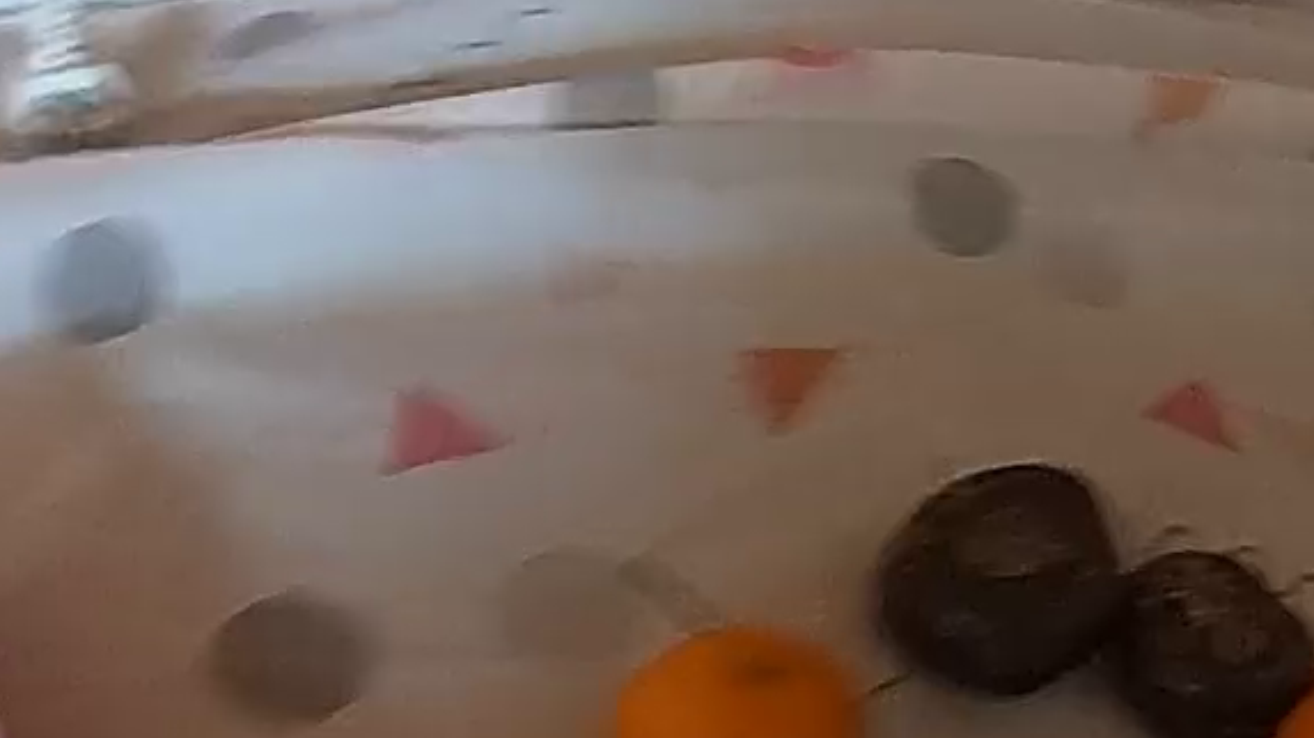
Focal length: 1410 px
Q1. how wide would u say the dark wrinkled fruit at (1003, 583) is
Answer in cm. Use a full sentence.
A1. Side to side, the width of the dark wrinkled fruit at (1003, 583) is about 5 centimetres.

